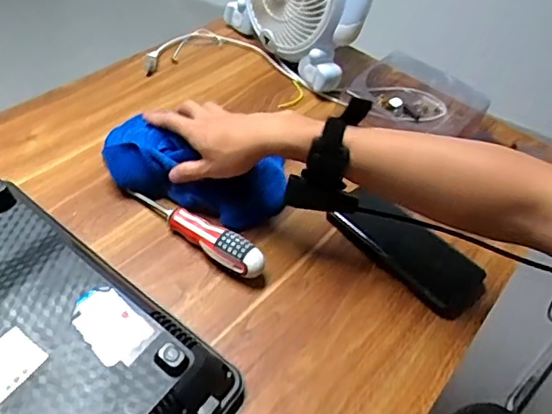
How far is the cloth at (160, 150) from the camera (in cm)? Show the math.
Edges: (102, 146), (284, 202)
Real size ≈ 21.7 cm
Size in the image = √((284 − 102)² + (202 − 146)²) = 190 px
Focal length ≈ 540 px
Depth = focal length × real size / size in the image = 540 × 21.7 / 190 = 61.7 cm
